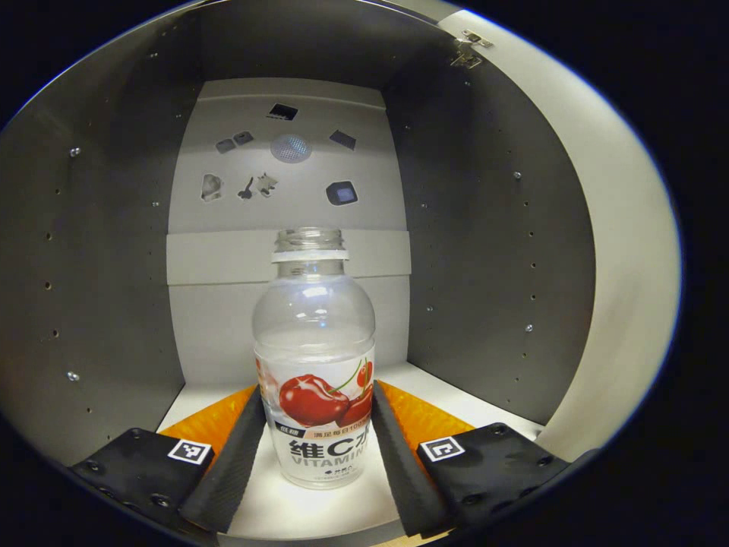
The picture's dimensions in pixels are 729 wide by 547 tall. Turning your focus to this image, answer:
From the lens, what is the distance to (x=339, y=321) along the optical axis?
0.105 meters

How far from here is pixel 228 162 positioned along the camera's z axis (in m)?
0.277

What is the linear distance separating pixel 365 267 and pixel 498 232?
18.5 centimetres

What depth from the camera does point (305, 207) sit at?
1.036 ft

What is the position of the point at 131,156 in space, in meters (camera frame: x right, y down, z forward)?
(-0.210, -0.133, 0.121)

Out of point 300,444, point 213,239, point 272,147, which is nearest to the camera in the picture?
point 300,444

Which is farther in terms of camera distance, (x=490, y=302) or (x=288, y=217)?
(x=288, y=217)

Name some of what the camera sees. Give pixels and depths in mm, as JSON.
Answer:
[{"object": "bottle", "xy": [317, 365], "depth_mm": 95}]

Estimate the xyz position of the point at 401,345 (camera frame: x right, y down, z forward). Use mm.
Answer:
(63, 129, 371)

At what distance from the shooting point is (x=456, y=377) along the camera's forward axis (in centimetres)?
27.6

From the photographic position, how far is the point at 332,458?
9.9cm

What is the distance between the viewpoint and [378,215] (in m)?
0.358

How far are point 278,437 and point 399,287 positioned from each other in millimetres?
290

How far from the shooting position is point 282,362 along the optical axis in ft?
0.310

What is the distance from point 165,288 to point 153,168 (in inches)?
6.87

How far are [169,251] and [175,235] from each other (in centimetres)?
2.7

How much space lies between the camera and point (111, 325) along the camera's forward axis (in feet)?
0.352

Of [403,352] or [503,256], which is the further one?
[403,352]
